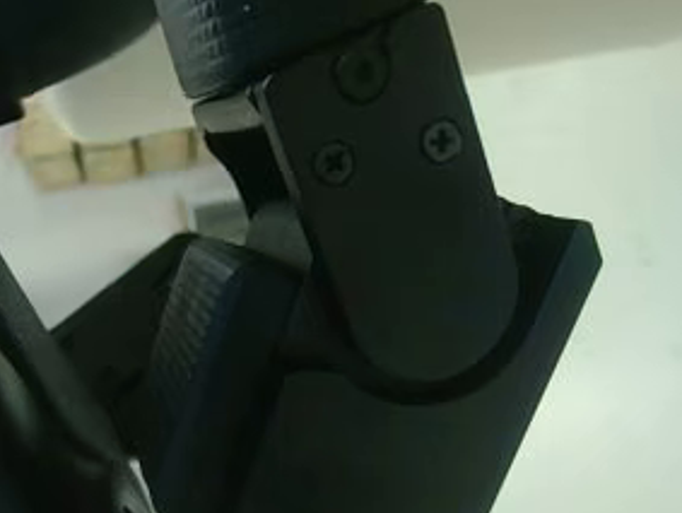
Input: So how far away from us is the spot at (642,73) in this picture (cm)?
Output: Roughly 24.6cm.
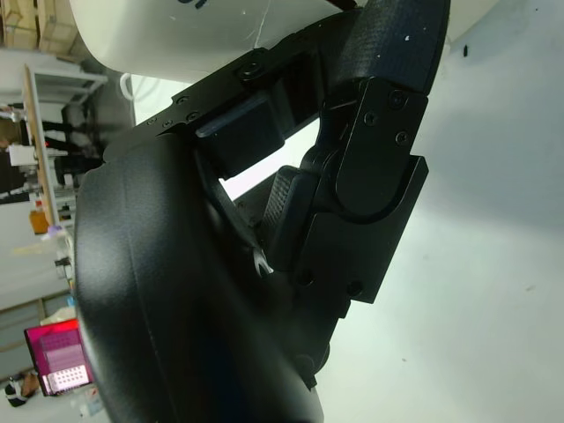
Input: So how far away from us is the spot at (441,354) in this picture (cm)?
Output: Roughly 16.5cm.
